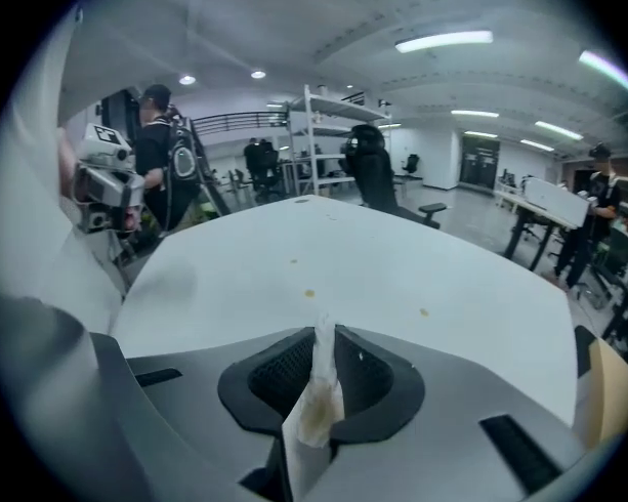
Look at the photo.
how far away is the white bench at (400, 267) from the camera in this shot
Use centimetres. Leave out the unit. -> 18.4
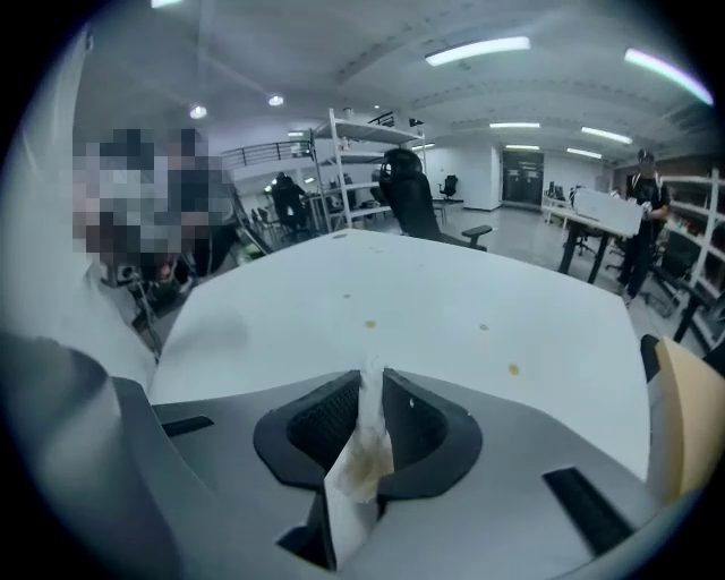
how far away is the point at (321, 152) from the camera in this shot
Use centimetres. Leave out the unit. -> 203.1
